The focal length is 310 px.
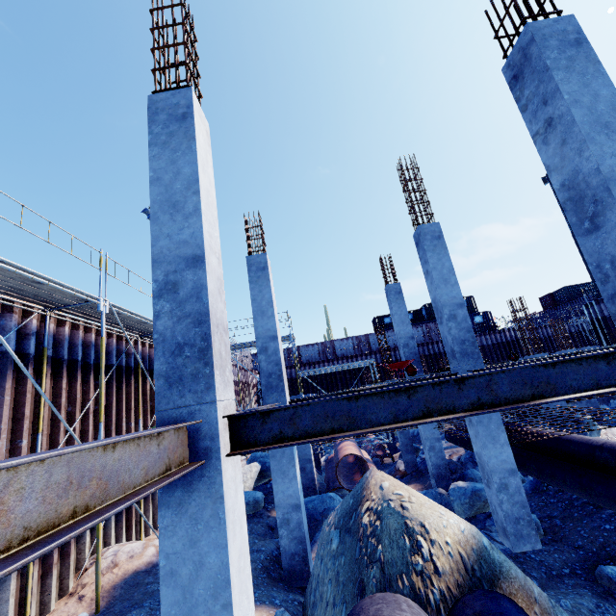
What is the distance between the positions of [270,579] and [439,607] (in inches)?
192

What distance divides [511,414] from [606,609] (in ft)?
20.9

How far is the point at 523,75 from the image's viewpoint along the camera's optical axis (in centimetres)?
416

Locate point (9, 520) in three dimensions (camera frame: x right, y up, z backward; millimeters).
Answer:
(-1226, -871, -1264)

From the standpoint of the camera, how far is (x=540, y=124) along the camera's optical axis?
13.2 ft

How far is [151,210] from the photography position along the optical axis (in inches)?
141

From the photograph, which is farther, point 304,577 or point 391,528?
point 304,577

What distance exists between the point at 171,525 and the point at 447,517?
10.9 feet

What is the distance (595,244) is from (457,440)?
12767mm

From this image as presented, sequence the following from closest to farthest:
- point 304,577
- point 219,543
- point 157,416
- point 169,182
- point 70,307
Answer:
point 219,543
point 157,416
point 169,182
point 304,577
point 70,307

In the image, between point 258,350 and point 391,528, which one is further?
point 258,350

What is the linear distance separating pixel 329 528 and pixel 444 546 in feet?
7.54

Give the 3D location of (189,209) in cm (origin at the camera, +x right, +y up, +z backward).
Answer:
(-137, 114, -355)

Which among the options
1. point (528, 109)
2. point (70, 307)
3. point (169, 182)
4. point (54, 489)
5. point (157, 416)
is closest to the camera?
point (54, 489)

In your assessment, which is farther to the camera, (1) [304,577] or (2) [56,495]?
(1) [304,577]

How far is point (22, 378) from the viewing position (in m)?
7.24

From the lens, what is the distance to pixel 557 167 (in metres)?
3.87

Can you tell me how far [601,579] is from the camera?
20.9ft

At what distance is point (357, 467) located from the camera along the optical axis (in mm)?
14023

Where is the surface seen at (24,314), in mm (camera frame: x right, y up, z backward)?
(-7010, -155, -7617)

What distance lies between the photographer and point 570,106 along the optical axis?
3.58 m

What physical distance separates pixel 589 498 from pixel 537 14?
30.3ft

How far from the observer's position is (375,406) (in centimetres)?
312
